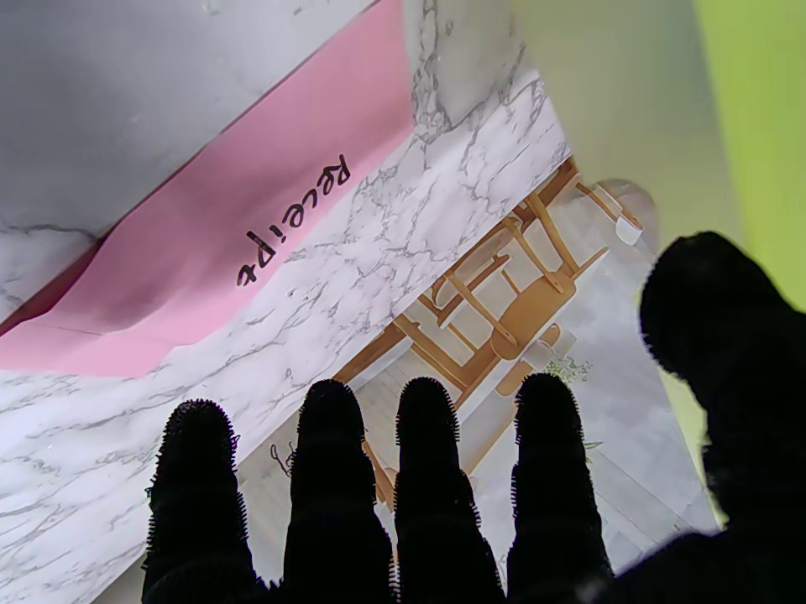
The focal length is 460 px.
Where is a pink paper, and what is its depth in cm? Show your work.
Pixel: (164, 283)
Opposite edges: (58, 371), (407, 66)
Apparent span = √((407 - 58)² + (371 - 66)²) = 463 px
Actual span ≈ 16.7 cm
Distance from the camera = focal length · actual span / apparent span = 460 · 16.7 / 463 = 16.6 cm
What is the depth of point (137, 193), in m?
0.13
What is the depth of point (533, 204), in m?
0.69
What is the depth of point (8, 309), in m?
0.12
